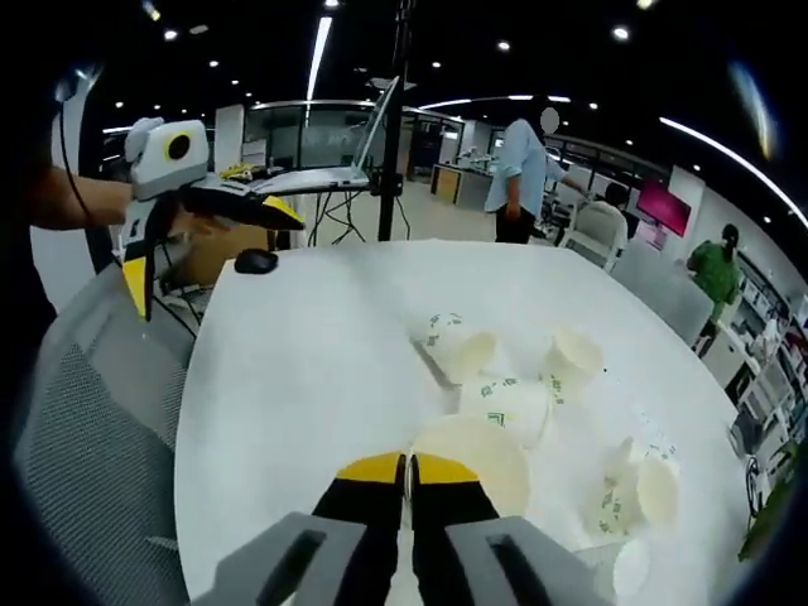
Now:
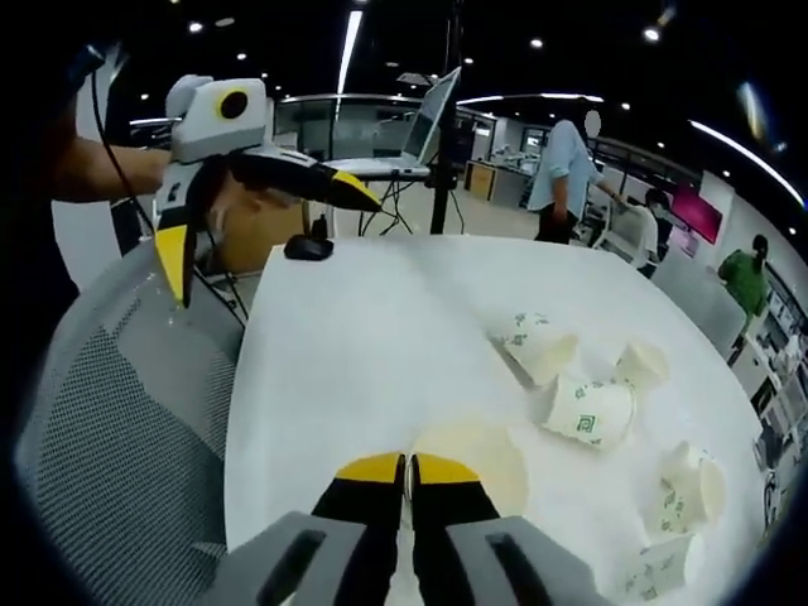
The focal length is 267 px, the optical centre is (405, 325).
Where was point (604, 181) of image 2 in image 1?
[568, 179]
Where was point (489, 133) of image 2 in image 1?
[457, 136]
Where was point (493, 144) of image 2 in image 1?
[460, 147]
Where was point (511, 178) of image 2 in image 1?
[478, 180]
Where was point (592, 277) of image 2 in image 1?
[541, 274]
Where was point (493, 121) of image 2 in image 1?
[461, 124]
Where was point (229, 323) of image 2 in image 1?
[184, 337]
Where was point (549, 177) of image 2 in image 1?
[503, 177]
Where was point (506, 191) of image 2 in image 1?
[473, 193]
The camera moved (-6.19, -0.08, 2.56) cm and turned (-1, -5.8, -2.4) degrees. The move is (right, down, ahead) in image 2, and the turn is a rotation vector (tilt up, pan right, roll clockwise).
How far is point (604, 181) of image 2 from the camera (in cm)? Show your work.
Same point in image 1: (568, 179)
Lens distortion: too large to triangulate
Estimated depth: about 128.1 cm
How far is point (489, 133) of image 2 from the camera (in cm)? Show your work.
Same point in image 1: (457, 136)
Lens distortion: too large to triangulate
Estimated depth: about 495.2 cm
